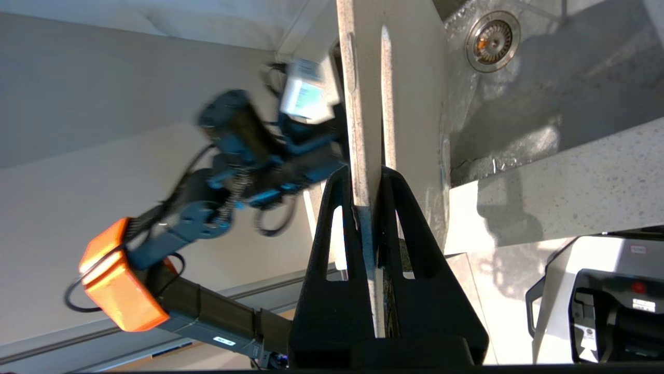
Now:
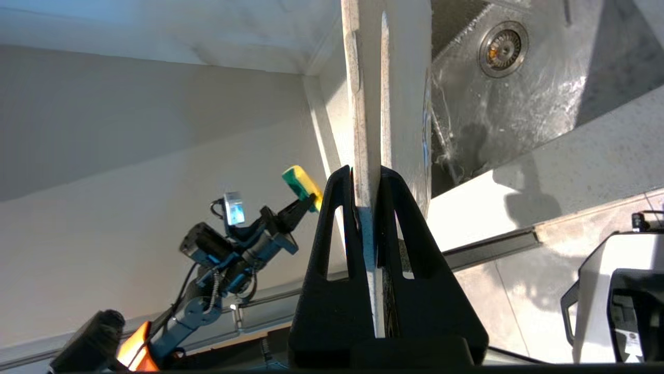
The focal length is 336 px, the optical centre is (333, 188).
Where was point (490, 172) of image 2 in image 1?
[475, 185]
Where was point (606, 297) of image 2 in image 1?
[569, 294]
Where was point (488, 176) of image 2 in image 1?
[469, 188]
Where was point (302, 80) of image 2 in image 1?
[274, 58]
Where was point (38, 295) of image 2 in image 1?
out of view
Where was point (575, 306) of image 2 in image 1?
[539, 300]
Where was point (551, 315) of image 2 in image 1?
[515, 303]
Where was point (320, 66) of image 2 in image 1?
[295, 44]
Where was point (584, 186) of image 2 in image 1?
[570, 214]
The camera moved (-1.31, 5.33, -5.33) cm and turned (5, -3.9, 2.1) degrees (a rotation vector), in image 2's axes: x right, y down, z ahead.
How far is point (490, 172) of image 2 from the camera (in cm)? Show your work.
Match in image 1: (475, 185)
Lens distortion: small
Without the rotation = (475, 185) rotated by (-5, 3.9, -2.1) degrees = (504, 209)
Parallax in y = 209 − 172 = 37 px
Pixels from centre = 209 − 188 = 21 px
Depth = (focal length × move down − pixels from centre × move ahead) / parallax = (336 × 5.33 − 21 × (-5.33)) / 37 = (1790.88 − (-111.93)) / 37 = 1902.81 / 37 = 51.4 cm
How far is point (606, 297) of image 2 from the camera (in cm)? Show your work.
Match in image 1: (569, 294)
Lens distortion: small
Without the rotation = (569, 294) rotated by (-5, 3.9, -2.1) degrees = (618, 324)
Parallax in y = 324 − 297 = 27 px
Pixels from centre = 324 − 188 = 136 px
Depth = (focal length × move down − pixels from centre × move ahead) / parallax = (336 × 5.33 − 136 × (-5.33)) / 27 = (1790.88 − (-724.88)) / 27 = 2515.76 / 27 = 93.2 cm
